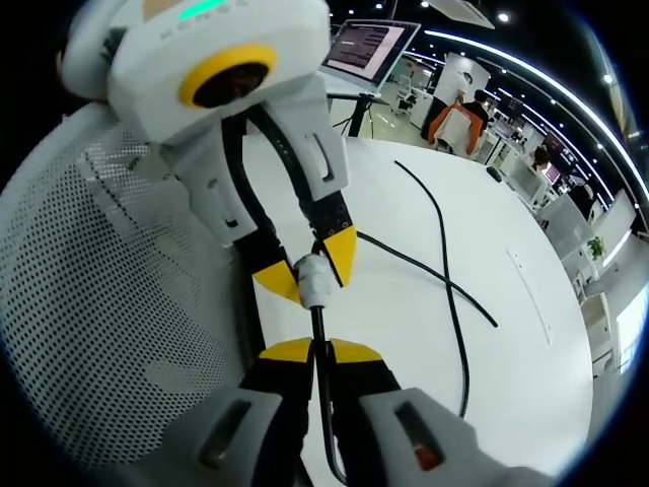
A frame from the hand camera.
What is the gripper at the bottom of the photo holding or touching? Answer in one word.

Cable

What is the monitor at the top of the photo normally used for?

Displaying a computer's screen

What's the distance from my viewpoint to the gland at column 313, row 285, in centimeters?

11.8cm

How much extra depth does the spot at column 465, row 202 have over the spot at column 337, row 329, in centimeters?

26.3cm

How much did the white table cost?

Can't tell from the photo

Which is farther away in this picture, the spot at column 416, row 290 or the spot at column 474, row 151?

the spot at column 474, row 151

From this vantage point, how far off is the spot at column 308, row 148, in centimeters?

9.9cm

